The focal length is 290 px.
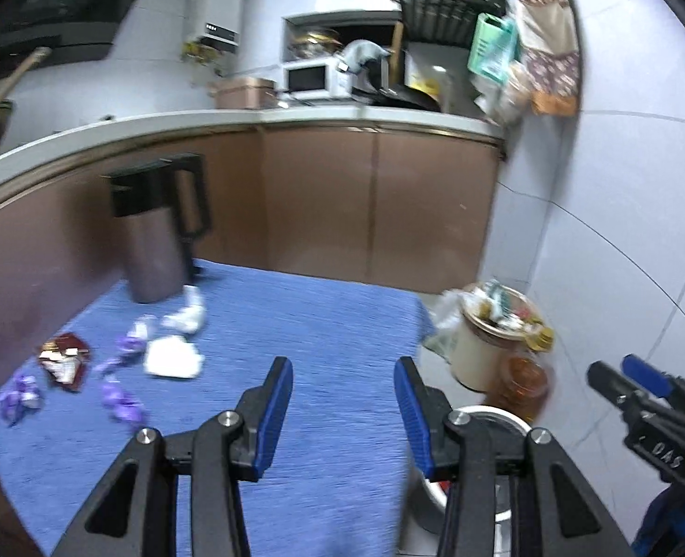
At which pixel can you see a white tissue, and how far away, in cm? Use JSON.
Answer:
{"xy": [172, 357], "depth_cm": 30.9}

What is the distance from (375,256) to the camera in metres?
1.153

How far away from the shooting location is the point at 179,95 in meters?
1.084

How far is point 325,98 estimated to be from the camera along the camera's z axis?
1.328 metres

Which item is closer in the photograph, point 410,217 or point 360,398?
point 360,398

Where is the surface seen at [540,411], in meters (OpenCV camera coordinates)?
(0.559, 0.369, 0.597)

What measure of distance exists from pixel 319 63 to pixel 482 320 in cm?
147.9

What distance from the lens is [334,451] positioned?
230mm

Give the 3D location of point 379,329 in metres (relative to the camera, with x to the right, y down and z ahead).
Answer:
(0.052, 0.071, 0.394)

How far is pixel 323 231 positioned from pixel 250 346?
84.2 cm

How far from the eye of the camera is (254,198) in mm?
1062

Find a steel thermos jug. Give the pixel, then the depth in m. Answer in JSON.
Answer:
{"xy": [160, 236], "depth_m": 0.410}

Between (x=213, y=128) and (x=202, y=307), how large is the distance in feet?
2.086

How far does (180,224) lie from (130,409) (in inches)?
12.90

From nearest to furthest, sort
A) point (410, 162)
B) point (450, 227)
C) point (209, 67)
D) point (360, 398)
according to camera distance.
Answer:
point (360, 398) → point (410, 162) → point (450, 227) → point (209, 67)

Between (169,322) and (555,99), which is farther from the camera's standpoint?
(555,99)

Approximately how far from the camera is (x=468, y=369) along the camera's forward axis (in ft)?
2.634

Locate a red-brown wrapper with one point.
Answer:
(65, 359)

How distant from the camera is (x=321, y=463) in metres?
0.219

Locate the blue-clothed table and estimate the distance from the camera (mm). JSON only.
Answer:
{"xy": [324, 329], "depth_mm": 392}

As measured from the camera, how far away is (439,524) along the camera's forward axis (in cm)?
41.3
